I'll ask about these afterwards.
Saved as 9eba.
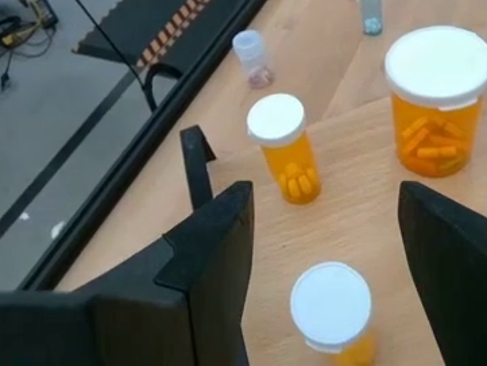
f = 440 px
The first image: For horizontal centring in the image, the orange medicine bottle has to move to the left.
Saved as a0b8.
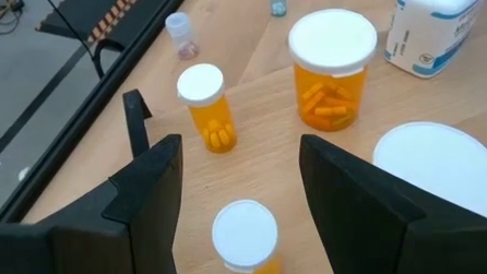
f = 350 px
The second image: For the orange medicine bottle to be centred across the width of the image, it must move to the left.
